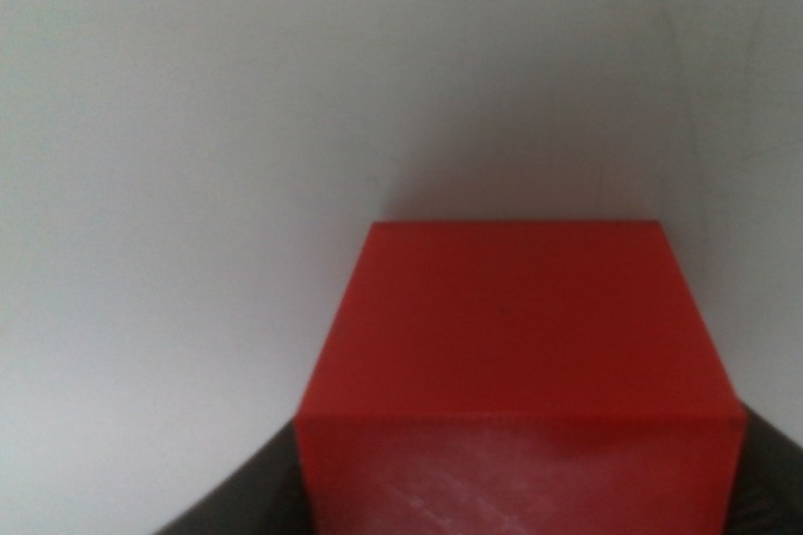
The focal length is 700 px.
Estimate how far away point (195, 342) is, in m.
0.135
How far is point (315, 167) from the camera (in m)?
0.119
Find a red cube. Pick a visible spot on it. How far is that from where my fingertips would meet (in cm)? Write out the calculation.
Where the fingertips would meet: at (526, 427), depth ≈ 11.9 cm
Red cube: at (522, 409), depth ≈ 7.8 cm
Ahead = object depth − fingertip depth = 7.8 − 11.9 = -4.1 cm
Right of the fingertips ≈ -0.2 cm
Down from the fingertips ≈ -1.2 cm
Straight-line distance = √(ahead² + right² + down²) = √((-4.1)² + (-0.2)² + (-1.2)²) = 4.3 cm
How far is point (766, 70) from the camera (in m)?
0.111
